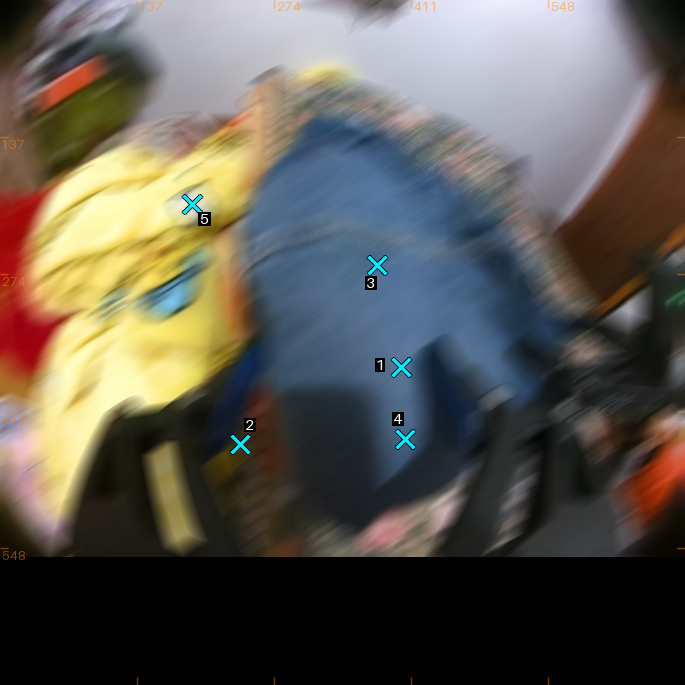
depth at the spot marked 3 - 119 millimeters.
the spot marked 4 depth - 87 millimeters.
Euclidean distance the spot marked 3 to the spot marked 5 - 201 millimeters.
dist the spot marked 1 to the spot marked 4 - 30 millimeters.
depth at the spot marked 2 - 190 millimeters.
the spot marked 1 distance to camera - 99 millimeters.
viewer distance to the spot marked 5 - 219 millimeters.
